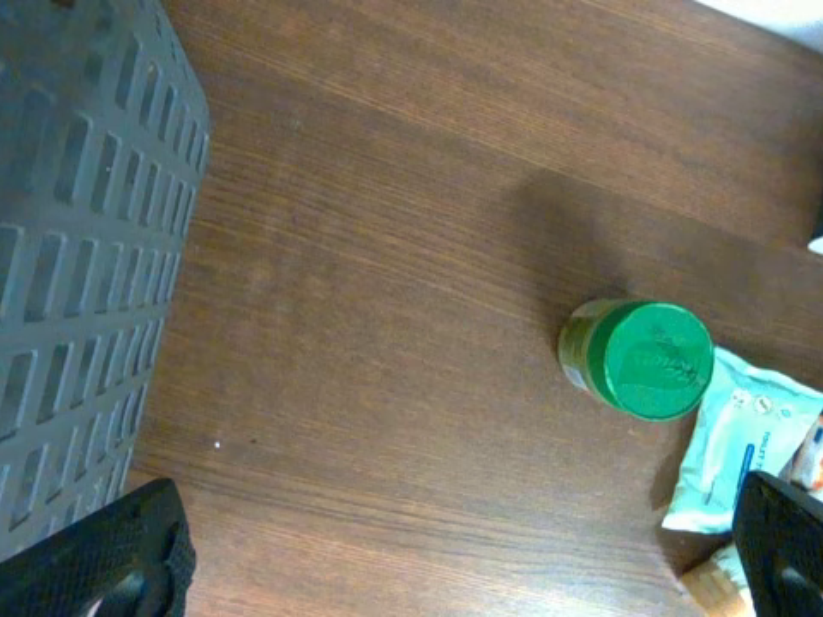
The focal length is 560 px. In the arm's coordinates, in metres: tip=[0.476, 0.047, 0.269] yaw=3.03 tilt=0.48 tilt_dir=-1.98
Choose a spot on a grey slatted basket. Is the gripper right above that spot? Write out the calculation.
Grey slatted basket: pixel (64, 125)
Where the gripper would land: (399, 360)
Offset right in the image ≈ -0.105 m
Offset up in the image ≈ 0.087 m
Image right, in the arm's axes = (cos(yaw), sin(yaw)) = (cos(3.03), sin(3.03)) = (-0.994, 0.111)
Image up, in the arm's axes = (-sin(yaw), cos(yaw)) = (-0.111, -0.994)
Move = offset right · image right + offset up · image up = -0.105 · (-0.994, 0.111) + 0.087 · (-0.111, -0.994) = (0.095, -0.098) m
Goal = tip + move = (0.476, 0.047) + (0.095, -0.098) = (0.571, -0.051) m
Length of the move = √(0.095² + (-0.098)²) = 0.136 m
Lined up (within 0.02 m)? 0.136 ≥ 0.02, so no
